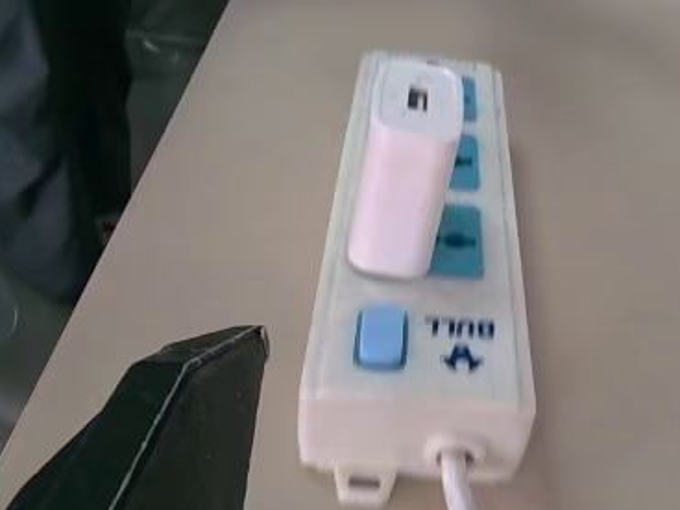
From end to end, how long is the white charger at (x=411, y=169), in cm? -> 5.8 centimeters.
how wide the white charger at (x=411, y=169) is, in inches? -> 0.8 inches.
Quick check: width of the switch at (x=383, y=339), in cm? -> 1.3 centimeters.
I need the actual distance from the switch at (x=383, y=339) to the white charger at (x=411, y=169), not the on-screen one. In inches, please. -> 1.7 inches.
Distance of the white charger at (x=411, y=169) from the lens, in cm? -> 17.8 centimeters.
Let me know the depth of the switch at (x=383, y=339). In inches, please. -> 7.1 inches.
